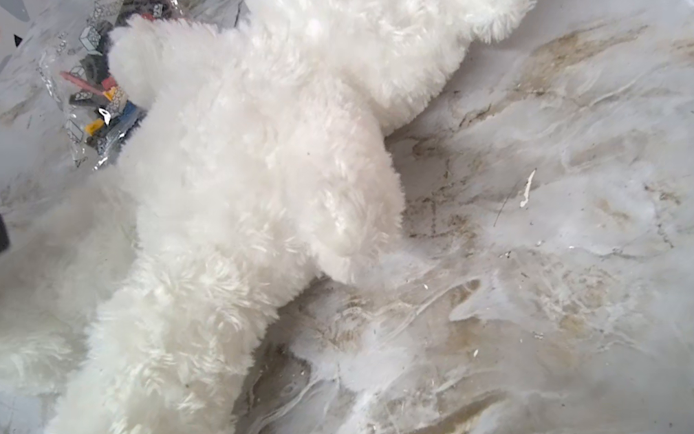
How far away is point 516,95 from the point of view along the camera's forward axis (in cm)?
23.9

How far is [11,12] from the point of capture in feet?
2.20

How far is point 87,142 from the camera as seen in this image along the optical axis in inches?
16.31

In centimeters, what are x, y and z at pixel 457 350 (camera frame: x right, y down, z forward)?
(4.9, 5.5, 19.6)

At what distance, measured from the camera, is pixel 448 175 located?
240 mm

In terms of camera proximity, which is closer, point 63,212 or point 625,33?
point 625,33

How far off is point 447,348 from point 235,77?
0.474 feet

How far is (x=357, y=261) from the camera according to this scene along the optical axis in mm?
181

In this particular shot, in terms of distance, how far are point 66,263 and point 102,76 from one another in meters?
0.23

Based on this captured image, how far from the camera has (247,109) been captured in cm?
21.5

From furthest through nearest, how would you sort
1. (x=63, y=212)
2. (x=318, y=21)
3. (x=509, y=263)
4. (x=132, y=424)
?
(x=63, y=212), (x=318, y=21), (x=509, y=263), (x=132, y=424)

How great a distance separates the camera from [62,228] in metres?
0.25

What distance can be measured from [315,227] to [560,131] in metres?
0.13

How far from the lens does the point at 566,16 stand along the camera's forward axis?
0.799 feet

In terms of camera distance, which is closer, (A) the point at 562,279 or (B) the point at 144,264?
(A) the point at 562,279

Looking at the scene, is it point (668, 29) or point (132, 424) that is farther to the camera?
point (668, 29)

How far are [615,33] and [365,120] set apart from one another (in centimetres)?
13.6

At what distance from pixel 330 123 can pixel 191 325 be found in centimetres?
9.3

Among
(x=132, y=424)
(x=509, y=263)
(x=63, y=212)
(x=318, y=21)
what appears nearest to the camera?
(x=132, y=424)

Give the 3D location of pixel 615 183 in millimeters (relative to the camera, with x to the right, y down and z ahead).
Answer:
(118, -15, 190)

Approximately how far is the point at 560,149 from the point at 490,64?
0.07 metres

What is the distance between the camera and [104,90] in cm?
41.6

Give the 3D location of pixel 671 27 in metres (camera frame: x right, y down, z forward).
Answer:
(0.154, -0.085, 0.209)
